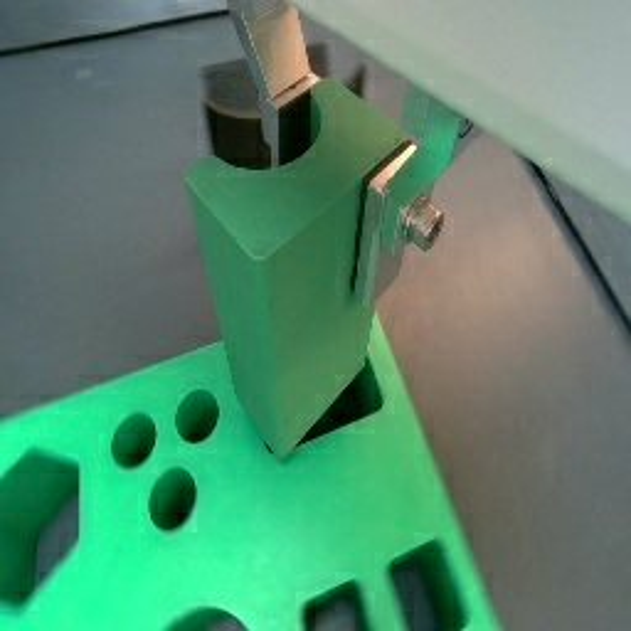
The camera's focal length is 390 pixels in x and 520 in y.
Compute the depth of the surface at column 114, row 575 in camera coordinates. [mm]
~164 millimetres
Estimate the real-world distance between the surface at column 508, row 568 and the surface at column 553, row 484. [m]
~0.049 metres
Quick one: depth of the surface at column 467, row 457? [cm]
~23.3 centimetres
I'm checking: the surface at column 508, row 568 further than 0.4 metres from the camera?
No
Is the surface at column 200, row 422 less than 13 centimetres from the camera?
No
